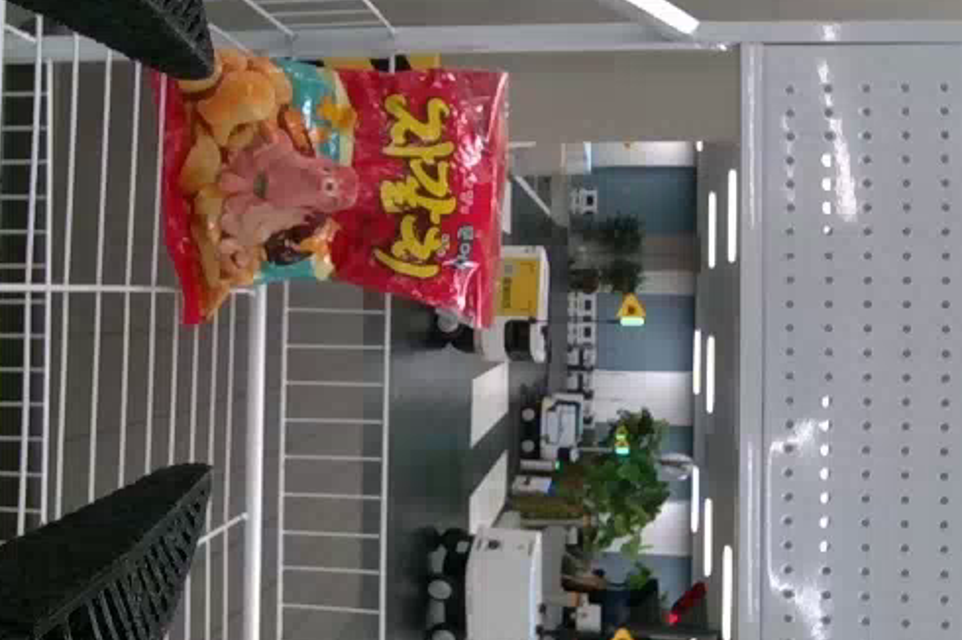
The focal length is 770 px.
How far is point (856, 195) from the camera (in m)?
0.51
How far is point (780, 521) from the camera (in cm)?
51.1
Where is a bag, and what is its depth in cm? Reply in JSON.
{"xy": [305, 169], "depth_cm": 44.1}
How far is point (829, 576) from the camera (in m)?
0.51
